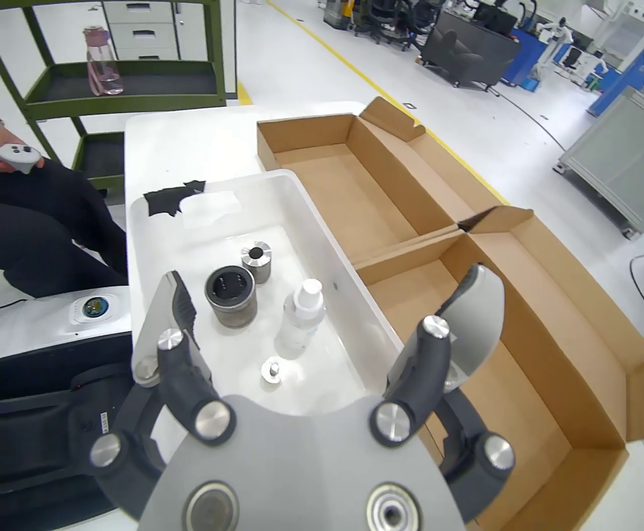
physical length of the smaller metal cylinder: 0.054 m
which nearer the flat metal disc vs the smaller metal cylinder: The flat metal disc
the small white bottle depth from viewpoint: 0.210 m
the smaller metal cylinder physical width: 0.034 m
